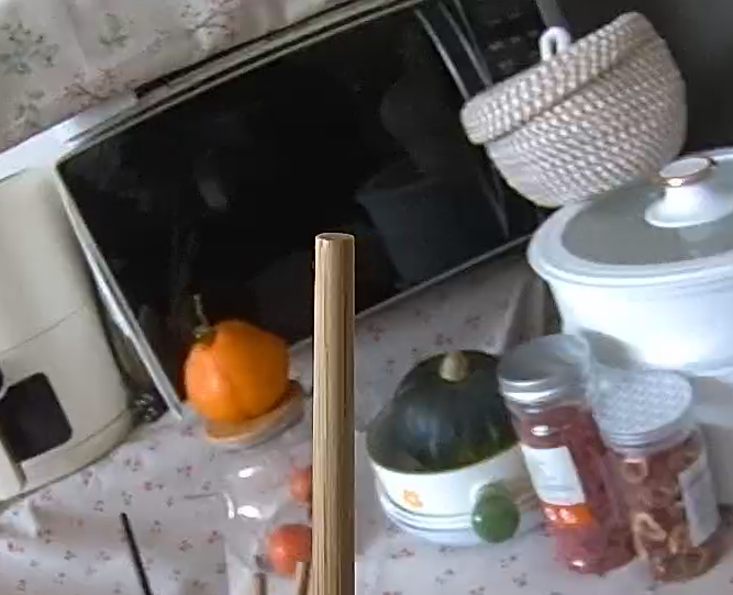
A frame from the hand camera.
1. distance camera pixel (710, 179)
49.3 centimetres
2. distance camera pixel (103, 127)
64.1 centimetres
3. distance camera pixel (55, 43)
59.0 centimetres
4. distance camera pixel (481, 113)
58.1 centimetres
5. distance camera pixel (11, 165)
79.9 centimetres
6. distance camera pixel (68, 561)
73.3 centimetres
